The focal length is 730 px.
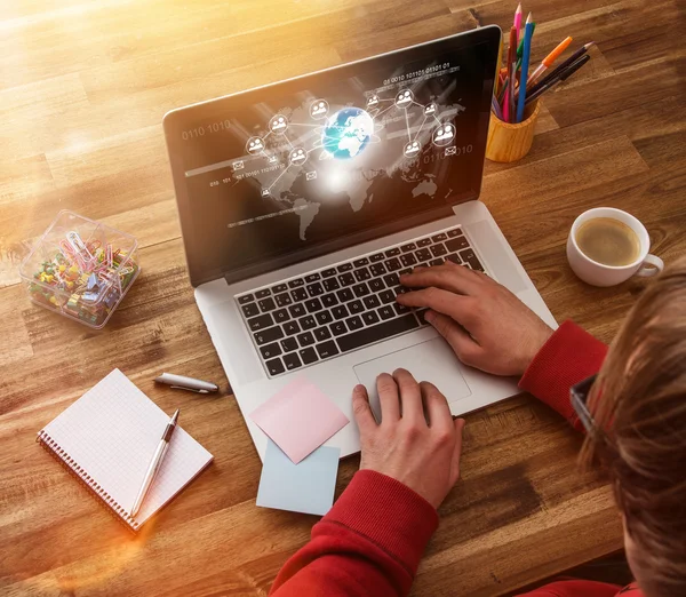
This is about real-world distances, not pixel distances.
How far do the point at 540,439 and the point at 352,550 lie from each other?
31 cm

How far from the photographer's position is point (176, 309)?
1091 millimetres

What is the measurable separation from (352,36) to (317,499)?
2.81 ft

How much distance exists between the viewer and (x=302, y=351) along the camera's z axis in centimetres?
105

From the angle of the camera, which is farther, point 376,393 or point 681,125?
point 681,125

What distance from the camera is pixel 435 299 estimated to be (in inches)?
41.7

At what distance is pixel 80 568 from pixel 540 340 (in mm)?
685

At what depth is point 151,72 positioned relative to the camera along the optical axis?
1302mm

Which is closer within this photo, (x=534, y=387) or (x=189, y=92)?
(x=534, y=387)

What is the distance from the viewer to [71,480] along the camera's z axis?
38.2 inches

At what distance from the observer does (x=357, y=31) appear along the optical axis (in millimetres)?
1365

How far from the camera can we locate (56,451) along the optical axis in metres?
0.98

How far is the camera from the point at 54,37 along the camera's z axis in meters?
1.34

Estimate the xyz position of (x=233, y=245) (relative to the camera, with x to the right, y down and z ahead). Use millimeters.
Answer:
(-157, -77, 1048)

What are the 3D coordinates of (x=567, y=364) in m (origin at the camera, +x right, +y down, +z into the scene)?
(0.31, 0.09, 1.01)

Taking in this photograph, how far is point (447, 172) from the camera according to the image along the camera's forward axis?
1.11 m

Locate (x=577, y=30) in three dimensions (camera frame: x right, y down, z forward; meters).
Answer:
(0.44, -0.51, 1.38)

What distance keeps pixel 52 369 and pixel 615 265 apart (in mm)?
848

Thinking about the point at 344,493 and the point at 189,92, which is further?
the point at 189,92

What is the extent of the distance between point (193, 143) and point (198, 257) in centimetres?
20

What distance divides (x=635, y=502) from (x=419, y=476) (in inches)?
12.8
